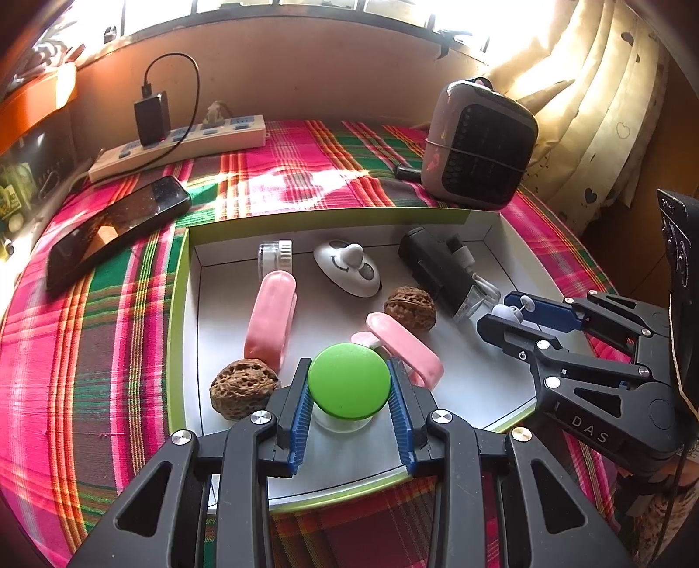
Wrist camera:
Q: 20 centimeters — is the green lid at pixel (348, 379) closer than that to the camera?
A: yes
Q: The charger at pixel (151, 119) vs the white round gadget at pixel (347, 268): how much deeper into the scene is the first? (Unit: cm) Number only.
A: 5.9
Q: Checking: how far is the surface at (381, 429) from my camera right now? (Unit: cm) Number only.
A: 11.9
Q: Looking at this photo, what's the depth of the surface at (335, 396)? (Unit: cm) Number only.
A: 9.5
